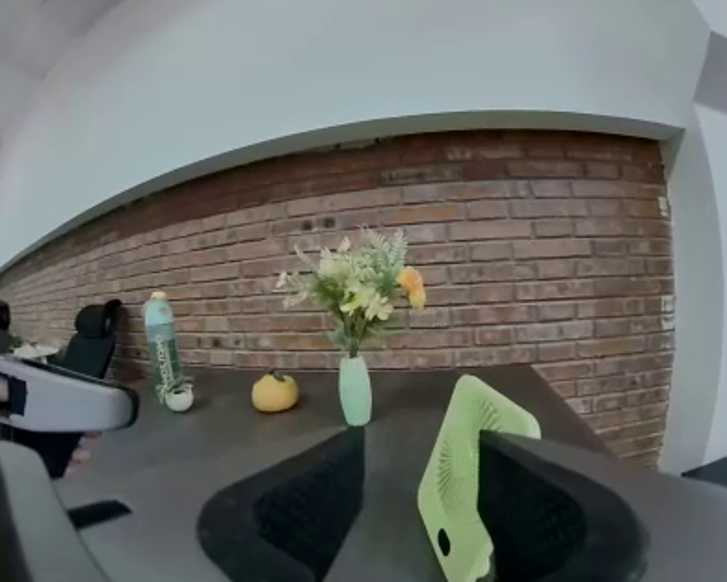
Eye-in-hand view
- Tell me the distance from the viewpoint to point (517, 157). In cm, please. A rough figure will do. Answer in JSON.
- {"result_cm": 68}
- Along the camera's viewing axis, how much farther is point (447, 285) than the fan @ (462, 480) (cm)? A rough figure will do. Answer in JSON.
- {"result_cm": 55}
- depth check: point (528, 196) vs point (367, 283), which is farther
Answer in JSON.
- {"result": "point (528, 196)"}
- How much distance lies between point (517, 157) and the fan @ (462, 480), point to point (cm)? A rough figure will do. Answer in JSON.
- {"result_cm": 81}
- Which sits further from the lens, point (211, 270) or point (612, 218)? Answer in JSON.
- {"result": "point (211, 270)"}
- What distance is point (439, 177) from the camera at (cm)? A rough figure will do. Answer in JSON.
- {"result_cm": 75}
